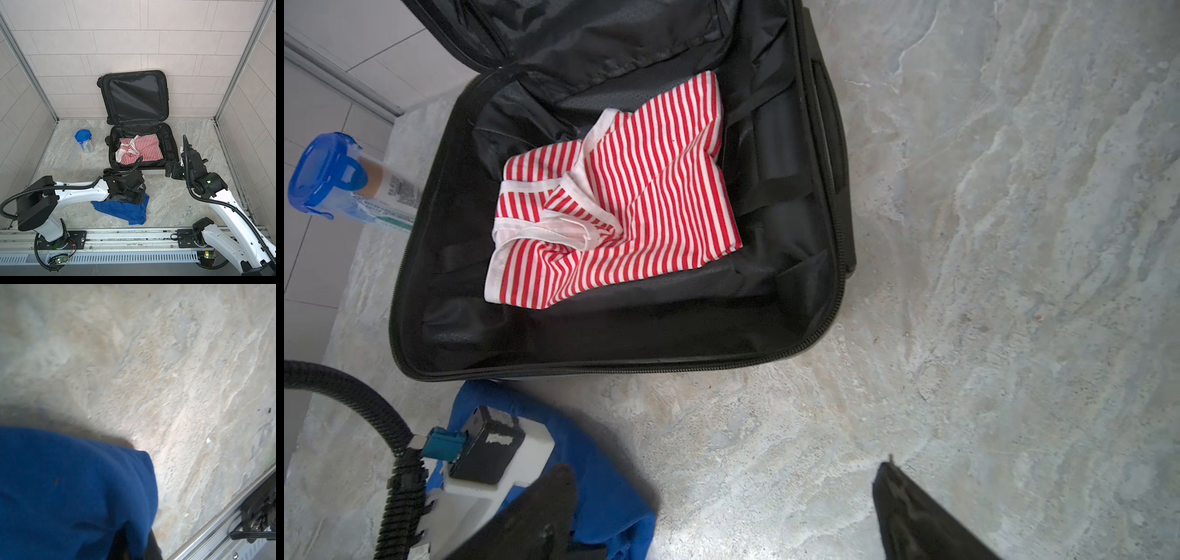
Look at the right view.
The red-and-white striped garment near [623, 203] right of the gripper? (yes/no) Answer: No.
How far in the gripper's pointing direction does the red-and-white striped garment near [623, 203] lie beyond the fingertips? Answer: Close to 11.6 in.
